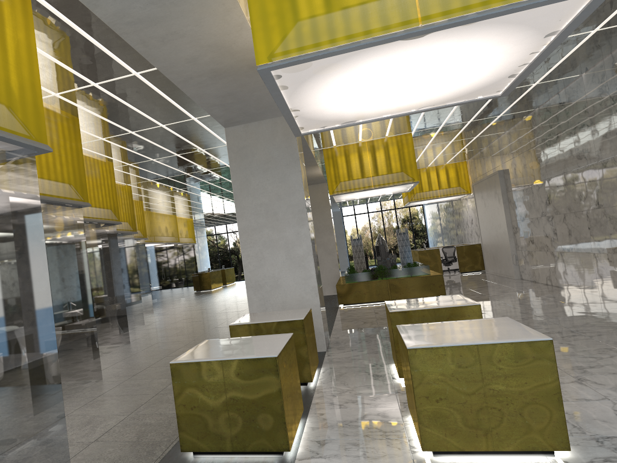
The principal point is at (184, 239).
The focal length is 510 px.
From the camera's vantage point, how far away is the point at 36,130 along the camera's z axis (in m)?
6.13

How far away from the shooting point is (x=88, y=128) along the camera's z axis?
41.4 feet

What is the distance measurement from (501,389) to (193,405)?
125 inches

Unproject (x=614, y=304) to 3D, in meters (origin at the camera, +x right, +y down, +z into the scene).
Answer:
(10.59, 1.61, 12.65)

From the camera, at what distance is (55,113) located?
35.4 feet

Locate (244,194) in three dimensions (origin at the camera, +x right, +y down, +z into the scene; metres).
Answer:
(1.43, -1.05, 11.98)

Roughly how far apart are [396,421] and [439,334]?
4.67ft

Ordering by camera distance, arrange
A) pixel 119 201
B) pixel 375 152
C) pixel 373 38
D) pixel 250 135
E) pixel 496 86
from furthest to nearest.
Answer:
pixel 119 201 > pixel 375 152 > pixel 250 135 > pixel 496 86 > pixel 373 38

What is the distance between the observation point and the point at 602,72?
487 inches

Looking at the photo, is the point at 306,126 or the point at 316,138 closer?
the point at 306,126

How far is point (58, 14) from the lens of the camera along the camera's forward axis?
23.4 ft

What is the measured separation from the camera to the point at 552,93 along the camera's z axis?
49.2 feet

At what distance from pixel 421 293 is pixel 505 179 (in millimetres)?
7138

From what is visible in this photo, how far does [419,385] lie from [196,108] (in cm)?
854

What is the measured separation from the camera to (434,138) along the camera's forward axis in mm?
19792

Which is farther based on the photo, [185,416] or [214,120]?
[214,120]

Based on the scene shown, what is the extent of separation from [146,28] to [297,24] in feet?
7.60

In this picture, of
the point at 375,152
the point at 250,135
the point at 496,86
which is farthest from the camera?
the point at 375,152

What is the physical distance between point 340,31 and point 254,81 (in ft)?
14.2

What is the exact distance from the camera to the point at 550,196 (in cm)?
1674

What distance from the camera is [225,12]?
648cm

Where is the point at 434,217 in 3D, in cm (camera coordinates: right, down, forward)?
(2007, -176, 4108)

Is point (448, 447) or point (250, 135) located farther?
point (250, 135)
